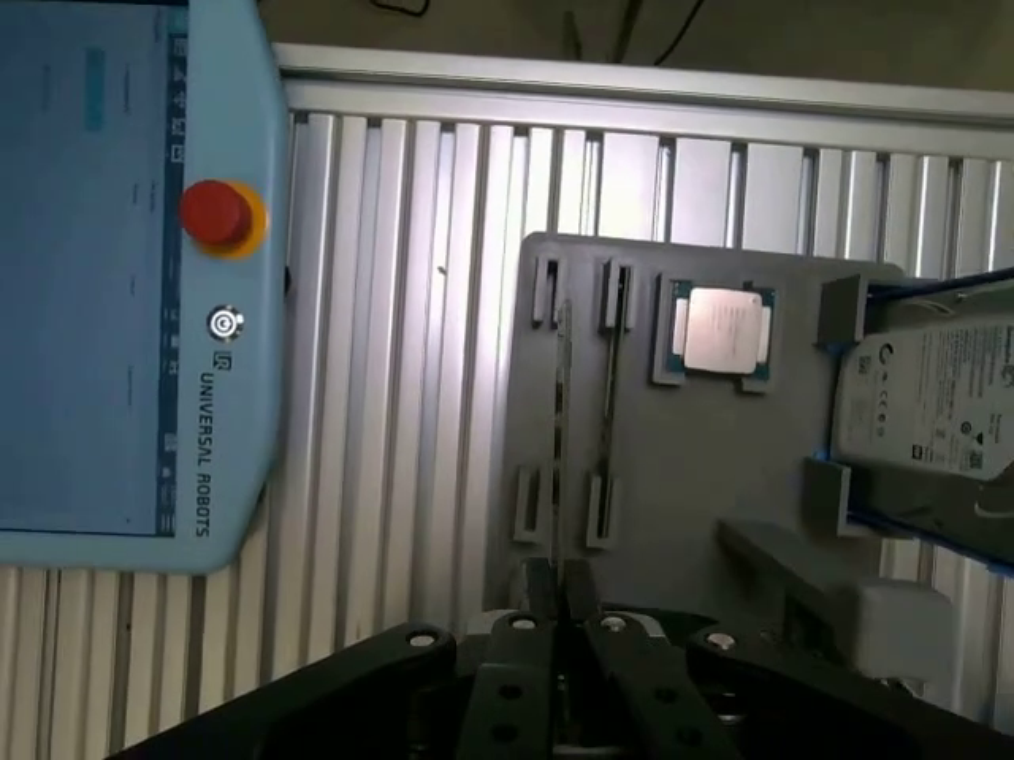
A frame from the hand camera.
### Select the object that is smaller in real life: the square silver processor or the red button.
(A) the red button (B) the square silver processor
A

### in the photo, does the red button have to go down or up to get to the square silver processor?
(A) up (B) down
B

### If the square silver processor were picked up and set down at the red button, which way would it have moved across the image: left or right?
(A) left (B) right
A

